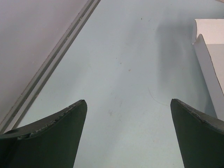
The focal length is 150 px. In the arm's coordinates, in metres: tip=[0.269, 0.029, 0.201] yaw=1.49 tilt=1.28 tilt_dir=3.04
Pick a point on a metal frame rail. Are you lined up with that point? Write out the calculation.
Metal frame rail: pixel (50, 66)
Going straight down, the gripper lands at: (125, 128)
Error right in the image ≈ -0.199 m
Error up in the image ≈ 0.158 m
Image right, in the arm's axes = (cos(yaw), sin(yaw)) = (cos(1.49), sin(1.49)) = (0.081, 0.997)
Image up, in the arm's axes = (-sin(yaw), cos(yaw)) = (-0.997, 0.081)
Move = error right · image right + error up · image up = -0.199 · (0.081, 0.997) + 0.158 · (-0.997, 0.081) = (-0.174, -0.186) m
Target = tip + move = (0.269, 0.029) + (-0.174, -0.186) = (0.095, -0.157) m
Length of the move = √((-0.174)² + (-0.186)²) = 0.255 m
Lined up (within 0.02 m)? 0.255 ≥ 0.02, so no
